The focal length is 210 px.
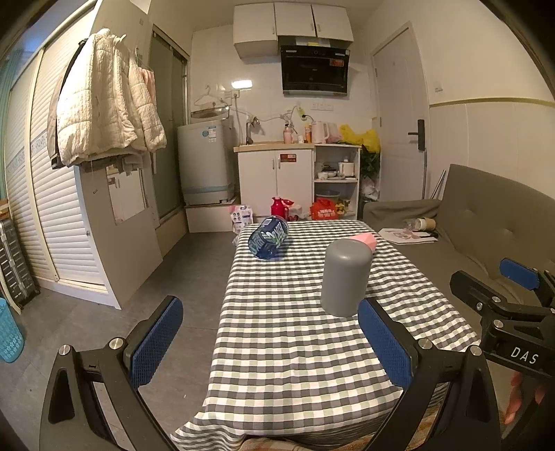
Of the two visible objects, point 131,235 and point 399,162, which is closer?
point 131,235

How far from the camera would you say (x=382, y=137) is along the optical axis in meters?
1.89

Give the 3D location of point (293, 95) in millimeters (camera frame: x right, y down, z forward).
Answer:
(264, -1571, 1977)

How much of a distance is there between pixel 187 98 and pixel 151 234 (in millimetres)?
1697

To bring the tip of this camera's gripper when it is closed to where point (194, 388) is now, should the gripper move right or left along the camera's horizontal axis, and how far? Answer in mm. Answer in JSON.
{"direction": "left", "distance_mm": 273}

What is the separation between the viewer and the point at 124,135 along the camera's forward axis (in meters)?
0.74

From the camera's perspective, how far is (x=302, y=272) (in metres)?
0.41

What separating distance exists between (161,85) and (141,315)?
1.85 metres

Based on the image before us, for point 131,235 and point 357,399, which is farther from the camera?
point 131,235

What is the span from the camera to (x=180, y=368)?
0.68 metres

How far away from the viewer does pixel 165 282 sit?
4.129ft

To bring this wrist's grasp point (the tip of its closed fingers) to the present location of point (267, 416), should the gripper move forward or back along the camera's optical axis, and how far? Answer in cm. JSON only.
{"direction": "forward", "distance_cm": 3.0}

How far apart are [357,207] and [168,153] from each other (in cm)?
198.4

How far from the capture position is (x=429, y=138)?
3.708ft

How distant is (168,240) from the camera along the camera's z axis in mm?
1705

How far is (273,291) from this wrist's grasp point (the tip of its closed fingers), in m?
0.24

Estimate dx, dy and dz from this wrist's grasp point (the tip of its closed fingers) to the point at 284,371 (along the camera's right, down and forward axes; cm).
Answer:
(1.8, 12.2, 8.5)

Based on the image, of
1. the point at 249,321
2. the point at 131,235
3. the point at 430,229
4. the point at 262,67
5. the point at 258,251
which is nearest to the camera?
the point at 249,321

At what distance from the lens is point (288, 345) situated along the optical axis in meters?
0.25

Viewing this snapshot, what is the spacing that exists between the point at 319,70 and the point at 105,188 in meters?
2.23

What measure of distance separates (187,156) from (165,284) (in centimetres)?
120.2

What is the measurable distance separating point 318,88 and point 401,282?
7.455 feet

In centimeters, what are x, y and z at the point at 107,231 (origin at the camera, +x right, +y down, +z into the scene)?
(-88.6, -3.5, 92.0)

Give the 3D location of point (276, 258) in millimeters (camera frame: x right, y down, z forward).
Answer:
(15, 47, 471)

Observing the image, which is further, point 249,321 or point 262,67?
point 262,67

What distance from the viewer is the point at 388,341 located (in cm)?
7.0

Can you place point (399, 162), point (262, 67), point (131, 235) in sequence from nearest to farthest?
point (131, 235)
point (399, 162)
point (262, 67)
